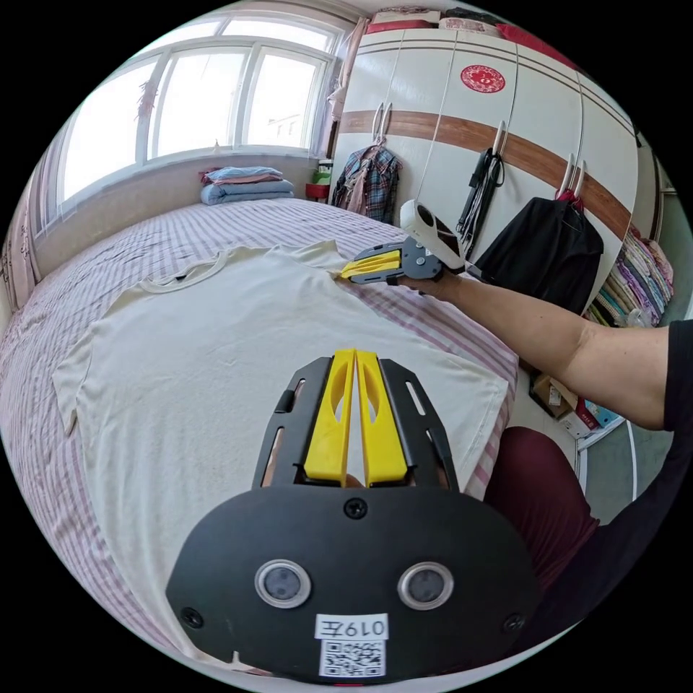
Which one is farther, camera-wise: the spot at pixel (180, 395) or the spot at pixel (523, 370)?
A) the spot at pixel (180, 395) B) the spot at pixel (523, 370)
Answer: B)
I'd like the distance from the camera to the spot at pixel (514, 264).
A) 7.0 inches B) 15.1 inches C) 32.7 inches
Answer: C)
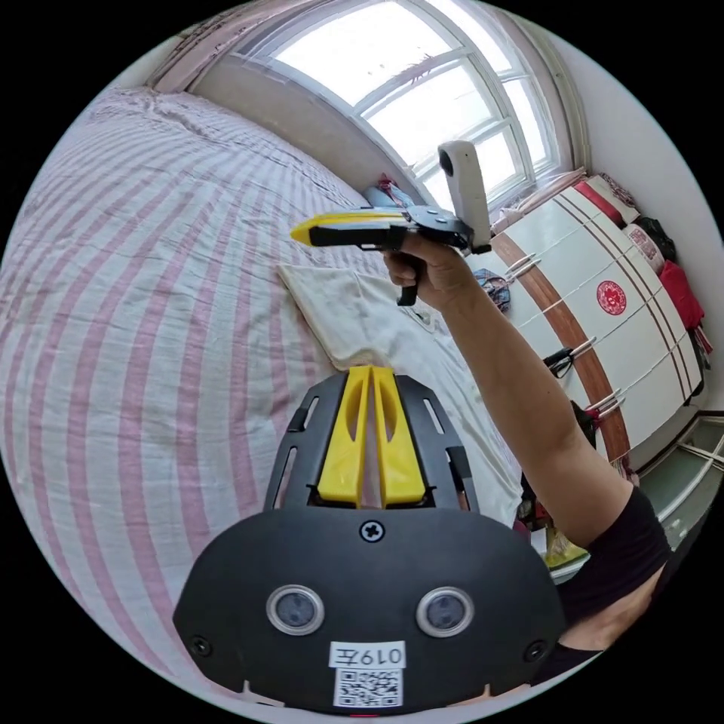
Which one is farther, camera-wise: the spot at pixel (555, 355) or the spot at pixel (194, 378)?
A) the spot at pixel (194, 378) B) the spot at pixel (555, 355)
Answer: B)
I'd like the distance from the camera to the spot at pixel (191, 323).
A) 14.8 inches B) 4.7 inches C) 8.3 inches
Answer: B)
